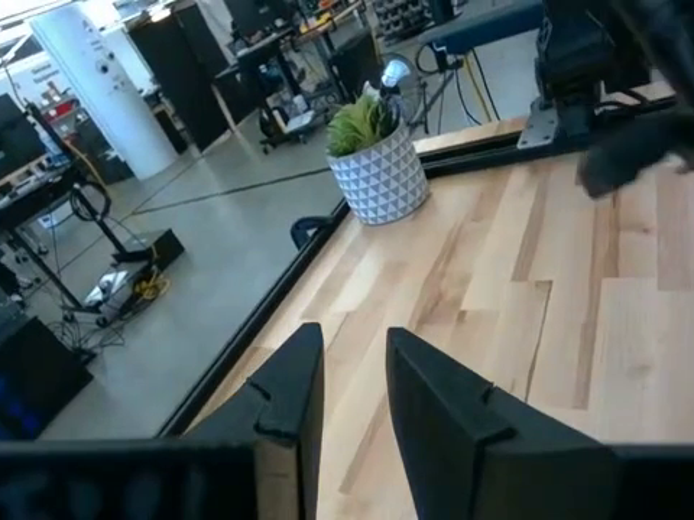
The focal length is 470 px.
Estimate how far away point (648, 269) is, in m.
0.43
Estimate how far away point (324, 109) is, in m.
4.70
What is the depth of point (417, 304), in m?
0.55
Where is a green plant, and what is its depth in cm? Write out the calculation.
Location: (363, 123)
Edges: (329, 142), (388, 108)
Span in the image = sqrt((388 - 329)^2 + (142 - 108)^2) = 68 px
Actual span: about 10.1 cm
Depth = focal length * actual span / span in the image = 470 * 10.1 / 68 = 69.8 cm
